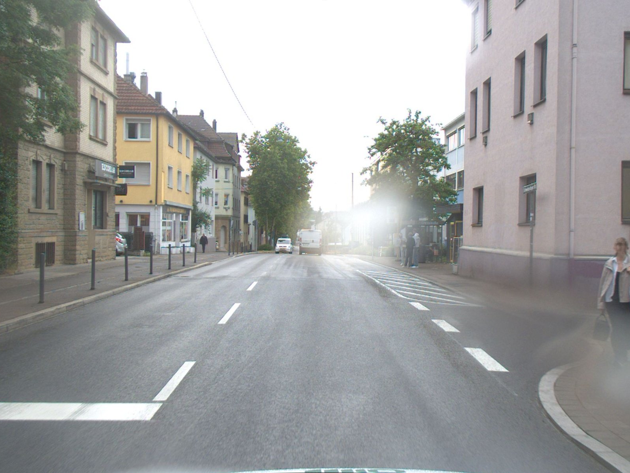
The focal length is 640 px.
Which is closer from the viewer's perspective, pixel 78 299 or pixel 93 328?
pixel 93 328

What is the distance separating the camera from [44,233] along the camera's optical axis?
24436 mm

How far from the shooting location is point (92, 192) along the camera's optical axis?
29.1 metres

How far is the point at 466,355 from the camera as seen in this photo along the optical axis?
27.5 feet

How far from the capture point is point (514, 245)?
19.5m

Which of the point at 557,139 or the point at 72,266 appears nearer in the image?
the point at 557,139

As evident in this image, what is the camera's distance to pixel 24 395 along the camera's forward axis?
599 cm

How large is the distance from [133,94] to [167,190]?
6649 millimetres

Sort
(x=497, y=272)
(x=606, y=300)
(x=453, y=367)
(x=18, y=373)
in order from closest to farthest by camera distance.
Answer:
(x=18, y=373)
(x=453, y=367)
(x=606, y=300)
(x=497, y=272)

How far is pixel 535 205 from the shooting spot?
17.1 metres

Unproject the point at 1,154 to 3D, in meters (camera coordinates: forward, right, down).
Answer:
(21.77, -10.68, -2.66)

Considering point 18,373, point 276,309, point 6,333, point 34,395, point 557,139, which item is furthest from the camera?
point 557,139

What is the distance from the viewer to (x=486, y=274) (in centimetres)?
2192

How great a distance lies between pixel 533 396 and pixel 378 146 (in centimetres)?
3843

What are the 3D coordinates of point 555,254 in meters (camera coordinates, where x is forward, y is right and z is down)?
(16.23, 6.18, 0.42)

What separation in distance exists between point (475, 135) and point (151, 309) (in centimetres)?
1613

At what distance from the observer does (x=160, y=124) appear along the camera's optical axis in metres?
42.7

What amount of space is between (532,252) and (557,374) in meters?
10.4

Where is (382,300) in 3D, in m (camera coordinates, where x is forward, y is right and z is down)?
(15.27, 1.63, 1.47)

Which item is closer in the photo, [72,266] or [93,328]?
[93,328]

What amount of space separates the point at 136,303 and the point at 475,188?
1449 centimetres

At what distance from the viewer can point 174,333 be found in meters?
9.52

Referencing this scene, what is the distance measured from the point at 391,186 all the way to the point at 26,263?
28.5m
